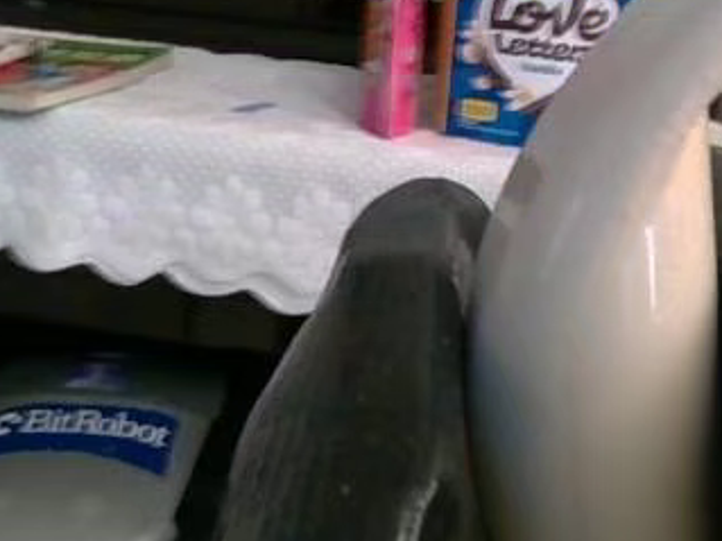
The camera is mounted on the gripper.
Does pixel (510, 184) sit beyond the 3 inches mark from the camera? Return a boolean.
false
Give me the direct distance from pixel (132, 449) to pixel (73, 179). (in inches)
8.9 inches
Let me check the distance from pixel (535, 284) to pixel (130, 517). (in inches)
27.1 inches
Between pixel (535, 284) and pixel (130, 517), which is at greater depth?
pixel (130, 517)
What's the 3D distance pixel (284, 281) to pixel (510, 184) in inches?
22.7 inches
